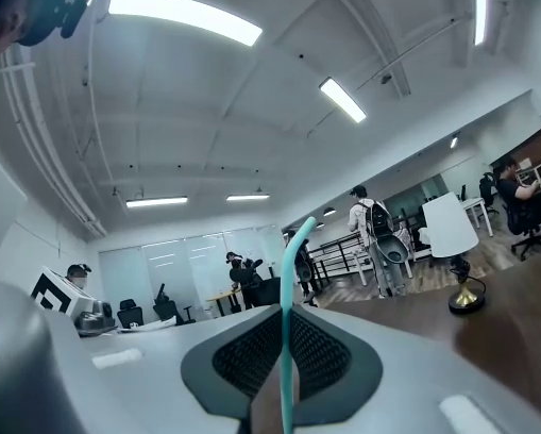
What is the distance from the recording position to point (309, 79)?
218.0 cm

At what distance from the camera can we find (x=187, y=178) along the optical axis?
11.789ft

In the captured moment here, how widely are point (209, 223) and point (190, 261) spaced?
3.875ft

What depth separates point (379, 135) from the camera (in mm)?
2865

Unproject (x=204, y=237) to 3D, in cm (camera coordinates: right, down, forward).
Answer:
(-181.8, 55.1, 431.9)

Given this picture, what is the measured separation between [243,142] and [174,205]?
2.55 meters

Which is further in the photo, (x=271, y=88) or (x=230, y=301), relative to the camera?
(x=230, y=301)

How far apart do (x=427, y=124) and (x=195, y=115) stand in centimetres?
431.0

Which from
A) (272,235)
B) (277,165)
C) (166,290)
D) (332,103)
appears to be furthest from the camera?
(272,235)

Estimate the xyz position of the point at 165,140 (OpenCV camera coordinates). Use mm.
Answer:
(-1996, -1434, 2687)

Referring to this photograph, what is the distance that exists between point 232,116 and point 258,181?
231.6 cm

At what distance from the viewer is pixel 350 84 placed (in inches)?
87.21

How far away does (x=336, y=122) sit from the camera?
3.13m

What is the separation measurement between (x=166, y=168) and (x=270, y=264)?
3.86 meters

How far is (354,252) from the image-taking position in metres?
2.66

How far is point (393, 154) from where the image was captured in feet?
8.88

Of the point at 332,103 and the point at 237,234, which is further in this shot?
the point at 237,234

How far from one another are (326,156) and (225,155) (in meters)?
2.54

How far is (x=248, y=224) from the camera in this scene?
5.17 metres

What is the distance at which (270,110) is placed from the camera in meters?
2.74

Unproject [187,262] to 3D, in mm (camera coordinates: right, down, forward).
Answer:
(-2101, 1100, 3795)

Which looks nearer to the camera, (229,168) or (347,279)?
(347,279)

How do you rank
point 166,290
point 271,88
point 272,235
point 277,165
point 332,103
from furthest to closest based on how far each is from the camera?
point 272,235, point 277,165, point 166,290, point 332,103, point 271,88
